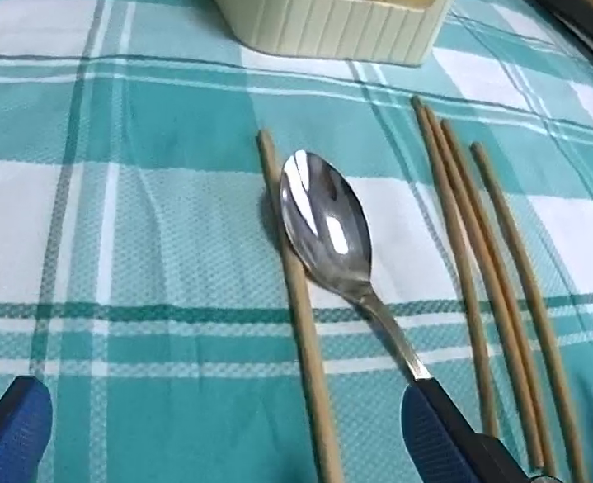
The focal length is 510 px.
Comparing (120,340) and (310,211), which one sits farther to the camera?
(310,211)

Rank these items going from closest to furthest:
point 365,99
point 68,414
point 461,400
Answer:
point 68,414 < point 461,400 < point 365,99

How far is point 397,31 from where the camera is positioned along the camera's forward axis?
0.34 metres

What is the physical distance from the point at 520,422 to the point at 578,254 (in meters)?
0.13

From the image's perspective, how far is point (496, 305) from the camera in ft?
0.73

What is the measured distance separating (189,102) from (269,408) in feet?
0.56

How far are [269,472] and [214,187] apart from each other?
12.6cm

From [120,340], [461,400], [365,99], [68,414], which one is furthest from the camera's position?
[365,99]

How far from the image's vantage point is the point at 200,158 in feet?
0.77

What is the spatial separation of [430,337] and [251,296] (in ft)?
0.25

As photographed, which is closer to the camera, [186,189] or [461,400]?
[461,400]

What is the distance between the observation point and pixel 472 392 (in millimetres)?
191

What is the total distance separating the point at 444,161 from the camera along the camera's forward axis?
29.0 cm

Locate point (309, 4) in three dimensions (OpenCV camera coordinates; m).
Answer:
(0.012, -0.148, 0.296)

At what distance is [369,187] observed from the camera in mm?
254

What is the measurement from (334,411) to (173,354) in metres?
0.06

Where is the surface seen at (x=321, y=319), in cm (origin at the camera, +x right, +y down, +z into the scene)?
(1.0, 3.0, 19.7)

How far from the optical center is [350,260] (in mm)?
205

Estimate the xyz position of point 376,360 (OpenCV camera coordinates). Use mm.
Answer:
(31, 45, 190)

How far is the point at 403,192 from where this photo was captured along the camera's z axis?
0.26 meters

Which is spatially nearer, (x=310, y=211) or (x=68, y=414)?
(x=68, y=414)

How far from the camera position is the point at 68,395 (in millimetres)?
147

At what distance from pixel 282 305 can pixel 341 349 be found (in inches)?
1.12
